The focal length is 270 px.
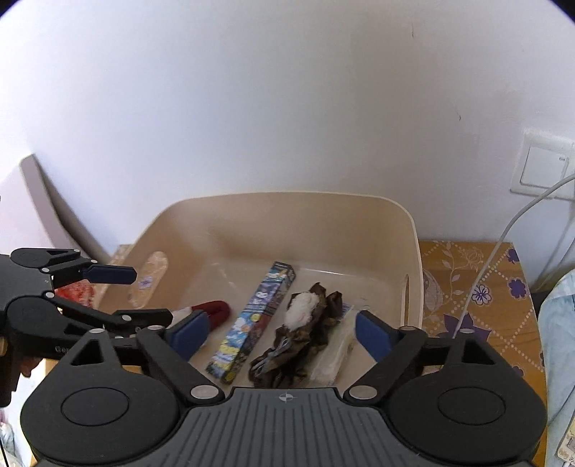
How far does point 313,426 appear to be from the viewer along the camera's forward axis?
0.154 ft

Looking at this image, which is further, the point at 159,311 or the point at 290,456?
the point at 159,311

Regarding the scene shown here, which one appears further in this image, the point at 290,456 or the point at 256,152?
the point at 256,152

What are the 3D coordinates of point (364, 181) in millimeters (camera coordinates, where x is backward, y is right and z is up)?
(-292, 87, 81)

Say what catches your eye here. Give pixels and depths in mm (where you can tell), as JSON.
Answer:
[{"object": "clear packet", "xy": [338, 348]}, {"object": "box", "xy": [255, 320], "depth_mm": 287}, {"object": "wall socket", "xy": [543, 172]}, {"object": "brown plush", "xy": [306, 331], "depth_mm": 245}, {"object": "white cable", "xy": [492, 254]}, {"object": "orange patterned cloth", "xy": [467, 280], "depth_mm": 278}]

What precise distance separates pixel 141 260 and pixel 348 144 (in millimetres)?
273

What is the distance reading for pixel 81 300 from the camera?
0.297 meters

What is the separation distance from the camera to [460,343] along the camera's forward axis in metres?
0.074

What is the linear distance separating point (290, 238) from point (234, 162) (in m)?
0.116

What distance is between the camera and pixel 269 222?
303mm

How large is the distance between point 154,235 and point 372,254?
10.27 inches

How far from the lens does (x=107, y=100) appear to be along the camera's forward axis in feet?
0.817

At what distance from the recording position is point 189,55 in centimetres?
20.7

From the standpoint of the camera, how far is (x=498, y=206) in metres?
0.263

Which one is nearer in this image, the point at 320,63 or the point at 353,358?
the point at 320,63

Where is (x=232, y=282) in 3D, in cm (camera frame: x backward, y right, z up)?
(-35.6, -7.8, -4.1)

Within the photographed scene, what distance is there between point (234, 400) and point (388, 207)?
0.717ft

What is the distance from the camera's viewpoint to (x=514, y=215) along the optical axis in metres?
0.263
